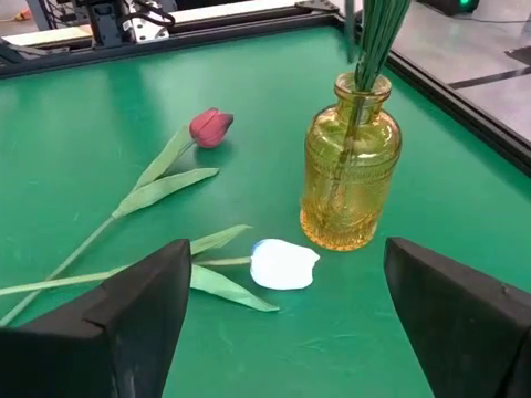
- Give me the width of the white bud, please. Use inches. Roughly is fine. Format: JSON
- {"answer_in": 2}
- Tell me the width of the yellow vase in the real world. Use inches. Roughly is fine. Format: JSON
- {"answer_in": 2}
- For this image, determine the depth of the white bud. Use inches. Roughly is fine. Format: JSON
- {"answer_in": 10}
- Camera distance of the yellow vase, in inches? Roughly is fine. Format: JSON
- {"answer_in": 9}
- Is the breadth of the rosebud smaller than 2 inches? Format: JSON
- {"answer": true}
